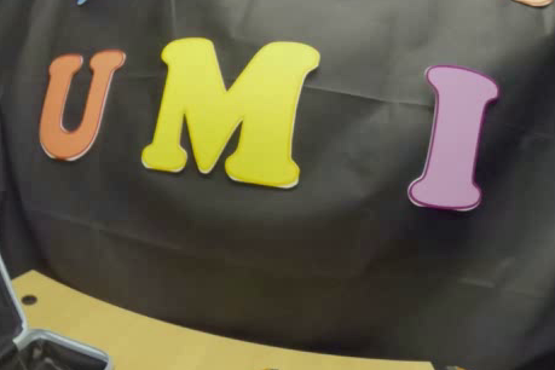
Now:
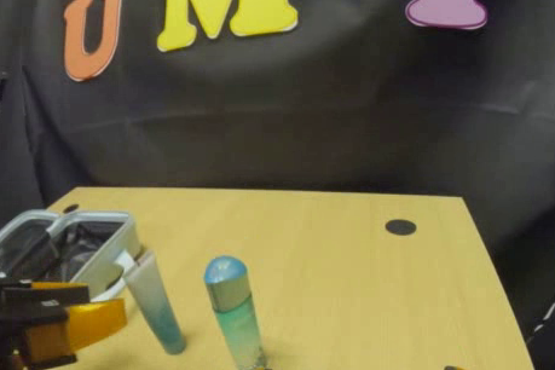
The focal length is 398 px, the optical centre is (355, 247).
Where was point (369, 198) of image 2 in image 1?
[345, 360]
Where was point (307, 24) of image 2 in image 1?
[307, 186]
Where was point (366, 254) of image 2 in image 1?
out of view
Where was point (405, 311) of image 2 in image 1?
out of view
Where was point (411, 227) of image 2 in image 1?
out of view
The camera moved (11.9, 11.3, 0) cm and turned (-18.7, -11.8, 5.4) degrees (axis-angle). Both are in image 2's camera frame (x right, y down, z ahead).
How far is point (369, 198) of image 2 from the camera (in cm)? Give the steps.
Same point in image 1: (345, 360)
Lens distortion: too large to triangulate
Depth: about 80.1 cm
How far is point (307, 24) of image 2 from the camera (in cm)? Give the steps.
Same point in image 1: (307, 186)
Lens distortion: too large to triangulate
Depth: about 64.4 cm
